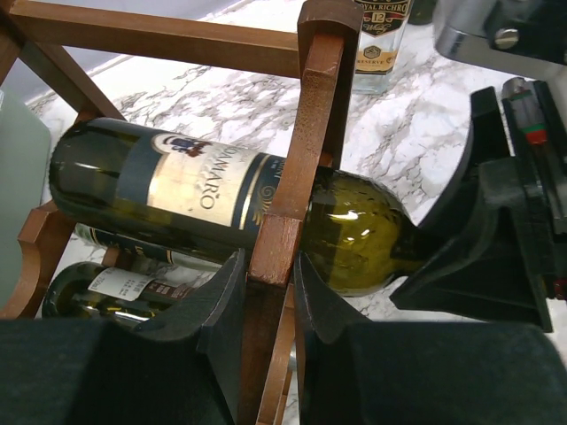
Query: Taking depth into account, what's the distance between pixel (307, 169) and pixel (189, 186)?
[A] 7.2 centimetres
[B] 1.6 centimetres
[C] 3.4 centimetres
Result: A
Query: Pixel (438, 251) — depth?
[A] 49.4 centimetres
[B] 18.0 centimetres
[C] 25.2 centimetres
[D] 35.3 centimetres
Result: B
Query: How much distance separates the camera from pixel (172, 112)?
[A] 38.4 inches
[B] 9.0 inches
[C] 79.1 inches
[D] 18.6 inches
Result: D
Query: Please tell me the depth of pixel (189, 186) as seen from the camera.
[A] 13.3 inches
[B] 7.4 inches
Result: B
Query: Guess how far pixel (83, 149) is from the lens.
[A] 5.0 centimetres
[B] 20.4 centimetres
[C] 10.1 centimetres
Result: B
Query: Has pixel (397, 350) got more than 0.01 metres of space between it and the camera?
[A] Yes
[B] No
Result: A
